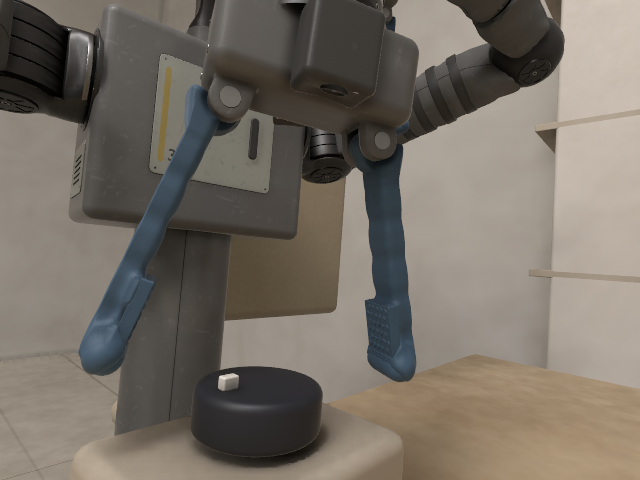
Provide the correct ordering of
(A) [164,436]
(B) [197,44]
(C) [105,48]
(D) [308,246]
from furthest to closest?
(D) [308,246] → (B) [197,44] → (C) [105,48] → (A) [164,436]

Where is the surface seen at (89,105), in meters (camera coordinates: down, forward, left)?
(-0.171, 0.496, 0.293)

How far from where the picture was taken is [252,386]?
177mm

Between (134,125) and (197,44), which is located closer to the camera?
(134,125)

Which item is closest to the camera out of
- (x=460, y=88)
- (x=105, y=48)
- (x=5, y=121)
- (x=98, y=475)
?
(x=98, y=475)

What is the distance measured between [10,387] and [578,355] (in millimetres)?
3264

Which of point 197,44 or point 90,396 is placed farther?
point 90,396

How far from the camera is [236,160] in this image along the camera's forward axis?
22.91 inches

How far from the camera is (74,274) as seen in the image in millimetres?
3561

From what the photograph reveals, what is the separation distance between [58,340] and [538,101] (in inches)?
157.66

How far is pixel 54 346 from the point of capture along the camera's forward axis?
11.337 feet

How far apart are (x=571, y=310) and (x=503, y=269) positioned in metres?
0.652

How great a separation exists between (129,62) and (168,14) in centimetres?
432.4

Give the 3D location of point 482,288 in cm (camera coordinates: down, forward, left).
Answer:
(20.8, 167.7, -69.8)

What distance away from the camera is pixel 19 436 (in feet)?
6.509

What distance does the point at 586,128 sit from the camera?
1.004 metres

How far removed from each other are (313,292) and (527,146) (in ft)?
3.802

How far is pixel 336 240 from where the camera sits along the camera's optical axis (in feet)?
3.679

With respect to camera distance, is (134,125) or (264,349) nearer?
(134,125)

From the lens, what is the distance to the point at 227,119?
6.70 inches

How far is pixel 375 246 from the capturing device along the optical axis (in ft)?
0.699

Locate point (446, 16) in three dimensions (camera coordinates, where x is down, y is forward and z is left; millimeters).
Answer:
(-1091, 1907, -617)

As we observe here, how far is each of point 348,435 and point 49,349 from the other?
4114 mm
